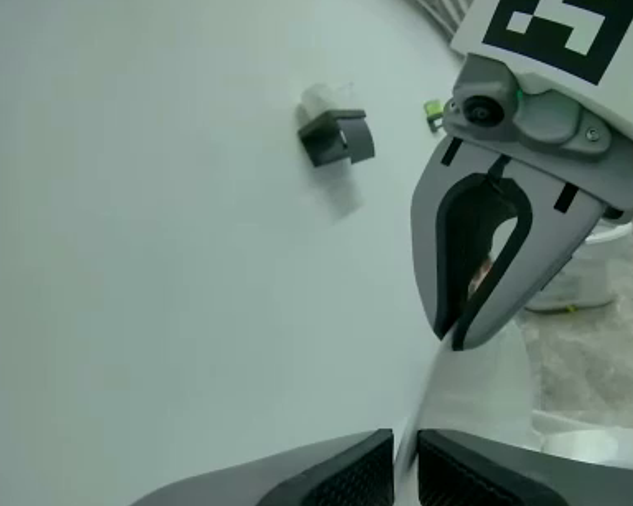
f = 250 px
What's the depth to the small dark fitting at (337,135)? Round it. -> 59 cm.
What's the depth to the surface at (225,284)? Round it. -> 43 cm.
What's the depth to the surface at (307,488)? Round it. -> 5 cm.
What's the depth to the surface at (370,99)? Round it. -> 92 cm.
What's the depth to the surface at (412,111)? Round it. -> 123 cm.
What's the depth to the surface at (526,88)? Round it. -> 8 cm.
